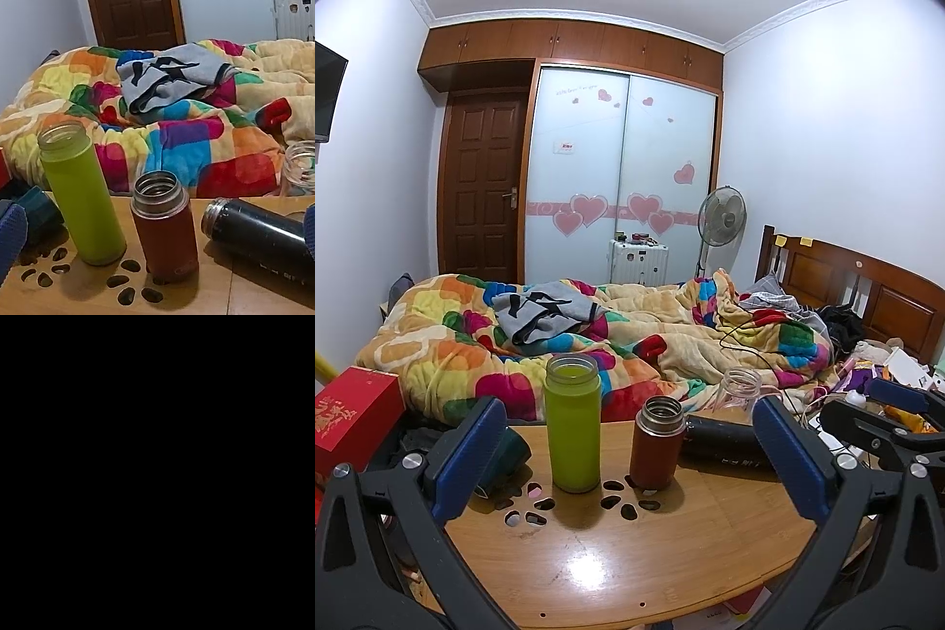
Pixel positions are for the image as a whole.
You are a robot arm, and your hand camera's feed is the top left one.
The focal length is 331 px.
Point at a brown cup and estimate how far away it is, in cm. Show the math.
Pixel: (164, 228)
Edges: (137, 233), (193, 219)
Size in the image = sqrt((193 - 137)^2 + (233 - 219)^2) = 58 px
True size ≈ 5.9 cm
Depth = focal length * true size / size in the image = 331 * 5.9 / 58 = 33.7 cm
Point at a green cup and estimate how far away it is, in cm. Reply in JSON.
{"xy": [80, 195], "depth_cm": 34.2}
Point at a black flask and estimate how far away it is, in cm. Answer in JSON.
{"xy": [263, 240], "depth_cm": 31.8}
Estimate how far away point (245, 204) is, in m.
0.363
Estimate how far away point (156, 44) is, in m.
2.986
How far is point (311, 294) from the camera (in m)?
0.293
